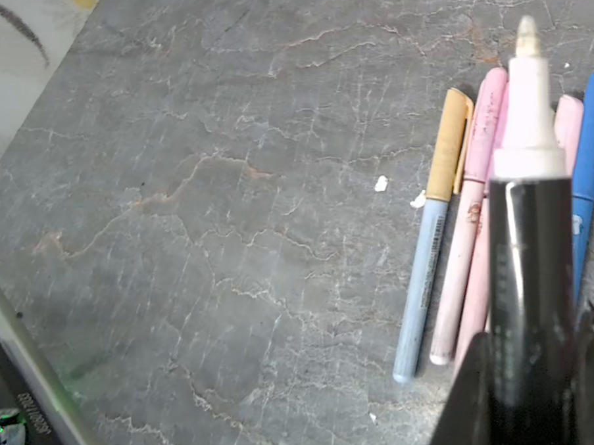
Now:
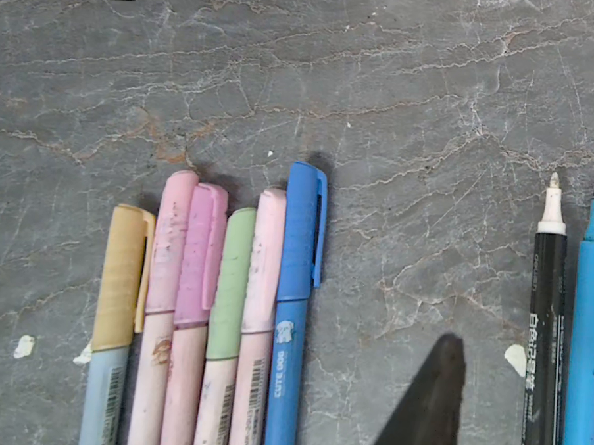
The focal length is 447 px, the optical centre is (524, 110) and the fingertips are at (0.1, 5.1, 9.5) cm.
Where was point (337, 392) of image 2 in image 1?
out of view
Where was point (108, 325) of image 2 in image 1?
[438, 180]
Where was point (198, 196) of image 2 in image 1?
[510, 91]
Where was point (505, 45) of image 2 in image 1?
out of view
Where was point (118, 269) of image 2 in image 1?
[447, 139]
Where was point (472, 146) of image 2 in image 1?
out of view
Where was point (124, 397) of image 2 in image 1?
[442, 241]
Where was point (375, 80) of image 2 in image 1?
out of view
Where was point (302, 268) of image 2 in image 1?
[593, 171]
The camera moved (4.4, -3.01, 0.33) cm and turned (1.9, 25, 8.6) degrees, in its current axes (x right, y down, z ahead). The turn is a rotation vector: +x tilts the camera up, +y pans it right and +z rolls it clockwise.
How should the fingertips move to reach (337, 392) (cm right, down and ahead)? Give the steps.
In image 1: out of view, so can't triangulate
Depth ≈ 19.0 cm
Right of the camera ≈ -8.0 cm
Down from the camera ≈ 11.2 cm
From the fingertips = (right, down, depth) - fingertips = (-8.0, 11.2, 19.0) - (0.1, 5.1, 9.5) = (-8.1, 6.1, 9.5) cm
Would the fingertips close on that exact spot? no
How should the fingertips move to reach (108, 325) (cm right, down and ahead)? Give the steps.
In image 1: (438, 180)
Lens distortion: small
With the camera's turn undone = (438, 180) rotated by (-1.9, -25, -8.6) degrees = (217, 243)
Shift in x = 217 - 108 = 109 px
Pixels from centre = 217 - 524 = -307 px
Depth = (focal length · move right - pixels from centre · move ahead) / shift = (447 · 4.4 - (-307) · 0.33) / 109 = (1966.8 - (-101.31)) / 109 = 2068.11 / 109 = 19.0 cm
Right of the camera ≈ -17.8 cm
Down from the camera ≈ 8.6 cm
From the fingertips = (right, down, depth) - fingertips = (-17.8, 8.6, 19.0) - (0.1, 5.1, 9.5) = (-17.9, 3.5, 9.5) cm
Would the fingertips close on that exact spot? no
